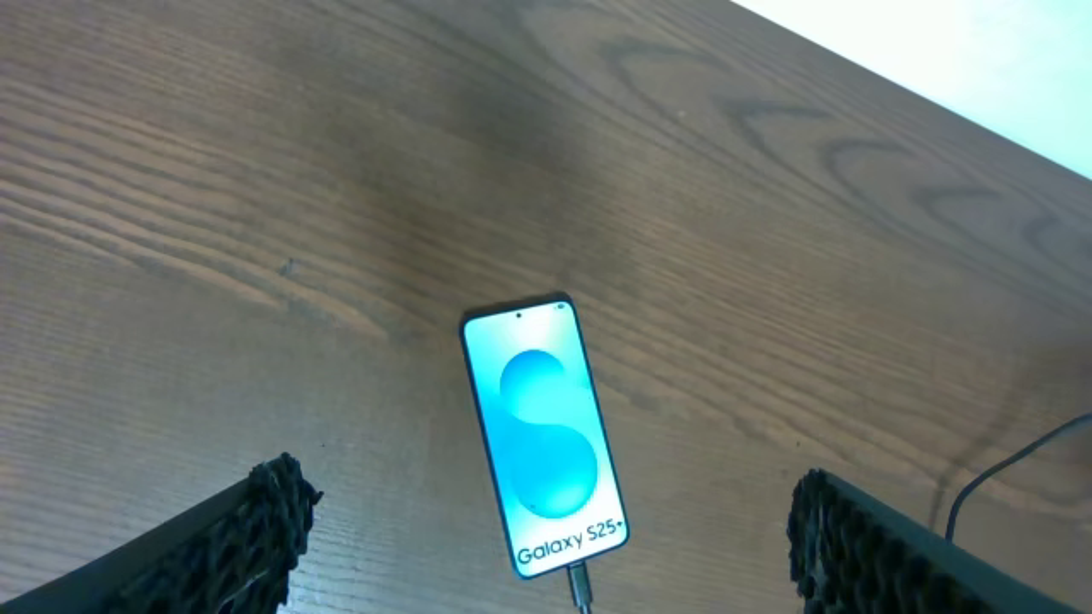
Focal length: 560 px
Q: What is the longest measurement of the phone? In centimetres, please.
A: 16.2
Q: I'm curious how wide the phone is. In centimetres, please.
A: 7.3
